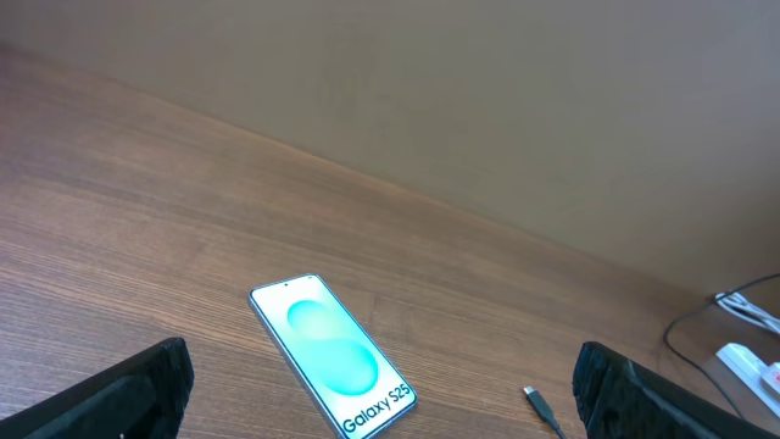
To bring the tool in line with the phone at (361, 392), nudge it left.
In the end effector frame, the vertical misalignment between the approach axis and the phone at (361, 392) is 16 cm down.
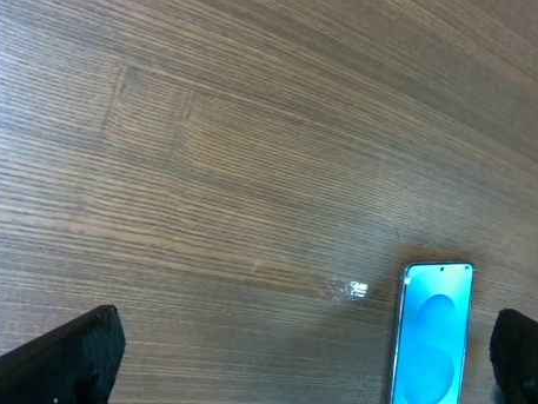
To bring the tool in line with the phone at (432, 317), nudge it right.
